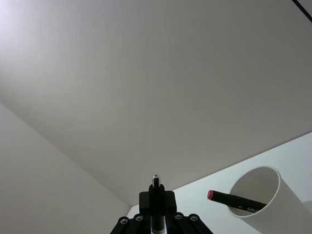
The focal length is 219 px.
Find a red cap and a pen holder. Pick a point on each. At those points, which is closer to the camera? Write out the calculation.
Red cap: at (211, 195), depth ≈ 32.1 cm
Pen holder: at (285, 221), depth ≈ 27.8 cm
Comparison: 27.8 < 32.1
Answer: pen holder
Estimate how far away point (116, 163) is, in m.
0.879
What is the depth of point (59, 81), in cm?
69.7
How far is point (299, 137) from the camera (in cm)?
47.8
